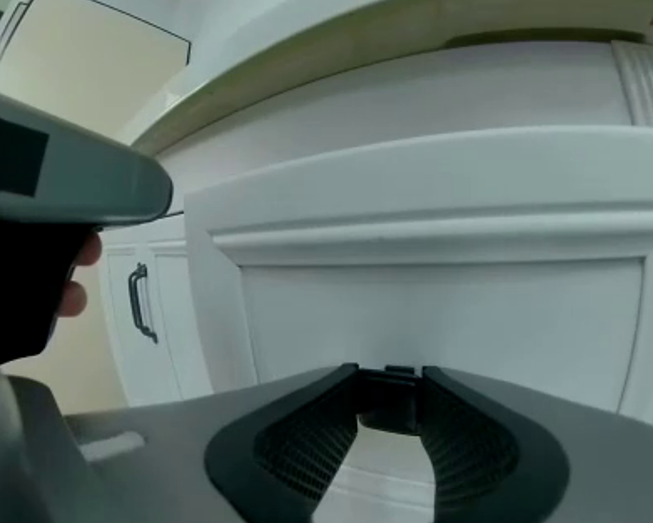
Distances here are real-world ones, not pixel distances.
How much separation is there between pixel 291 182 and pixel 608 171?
5.75 inches

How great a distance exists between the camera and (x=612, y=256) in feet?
0.210

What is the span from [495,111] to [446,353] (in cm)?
15.2

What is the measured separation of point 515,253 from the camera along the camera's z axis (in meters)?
0.084

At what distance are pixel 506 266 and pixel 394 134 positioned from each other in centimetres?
12.2

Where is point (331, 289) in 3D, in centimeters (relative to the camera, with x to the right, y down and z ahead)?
(0.2, 1.4, 12.6)

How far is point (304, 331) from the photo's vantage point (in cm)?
13.6

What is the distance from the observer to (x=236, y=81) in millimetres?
193

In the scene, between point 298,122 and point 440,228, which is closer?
point 440,228

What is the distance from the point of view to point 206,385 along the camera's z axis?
32.5 centimetres

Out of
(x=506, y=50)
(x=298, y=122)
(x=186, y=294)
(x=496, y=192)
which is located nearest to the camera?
(x=496, y=192)

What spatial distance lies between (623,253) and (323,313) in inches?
5.80

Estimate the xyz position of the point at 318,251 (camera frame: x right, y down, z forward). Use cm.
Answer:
(-0.4, -0.5, 12.3)

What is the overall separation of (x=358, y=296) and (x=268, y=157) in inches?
6.55

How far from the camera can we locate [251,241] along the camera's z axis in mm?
140

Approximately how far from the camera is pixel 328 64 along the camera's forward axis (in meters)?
0.171

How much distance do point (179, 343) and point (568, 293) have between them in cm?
42.8

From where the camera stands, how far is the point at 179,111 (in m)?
0.237

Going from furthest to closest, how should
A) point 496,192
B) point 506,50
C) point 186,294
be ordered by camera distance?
point 186,294, point 506,50, point 496,192

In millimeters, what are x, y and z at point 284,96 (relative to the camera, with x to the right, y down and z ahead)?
(-44, -147, 209)

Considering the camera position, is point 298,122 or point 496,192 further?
point 298,122

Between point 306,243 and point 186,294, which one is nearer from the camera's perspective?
point 306,243

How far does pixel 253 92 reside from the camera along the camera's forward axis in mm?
213
